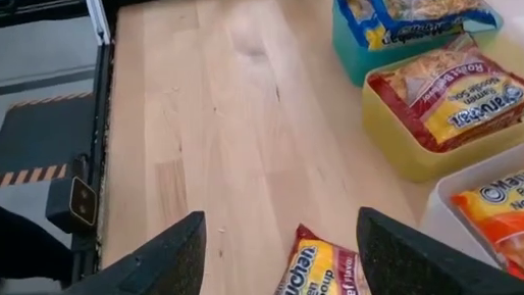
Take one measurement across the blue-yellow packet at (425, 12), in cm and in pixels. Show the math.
True size ≈ 13.4 cm
Edges: (375, 12), (493, 12)
Size in pixels = 493 − 375 = 118 px
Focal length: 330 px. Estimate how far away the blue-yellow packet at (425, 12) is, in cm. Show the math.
Depth = focal length × true size ÷ size in pixels = 330 × 13.4 ÷ 118 = 37.5 cm
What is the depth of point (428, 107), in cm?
32.6
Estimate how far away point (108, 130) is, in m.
0.447
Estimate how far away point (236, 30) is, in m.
0.537
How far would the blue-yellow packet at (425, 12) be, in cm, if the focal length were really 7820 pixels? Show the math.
Depth = focal length × true size ÷ size in pixels = 7820 × 13.4 ÷ 118 = 888.0 cm
